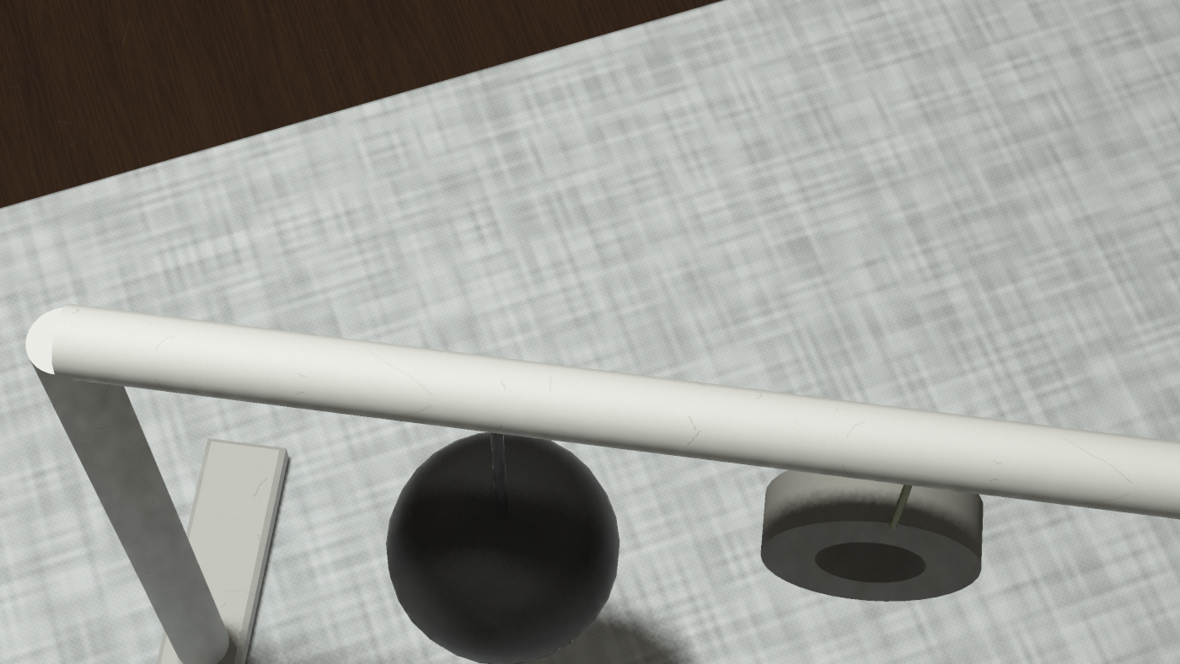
Prompt: depth from camera for the ball @ 506,559
(Unit: cm) Number only.
Response: 63.4

Prompt: depth from camera for pixel 872,53
(Unit: cm) Number only.
Response: 92.2

Prompt: depth from camera for pixel 232,527
(Unit: cm) Number only.
Response: 81.2

Prompt: depth from camera for pixel 1047,539
(Unit: cm) Number only.
Response: 82.6

Prompt: depth from camera for pixel 212,495
(Unit: cm) Number only.
Response: 81.7

Prompt: depth from camera for pixel 284,463
(Unit: cm) Number only.
Response: 82.9

Prompt: Is the distance from the camera to pixel 865,571 smaller than the distance from the camera to pixel 218,564?
Response: Yes

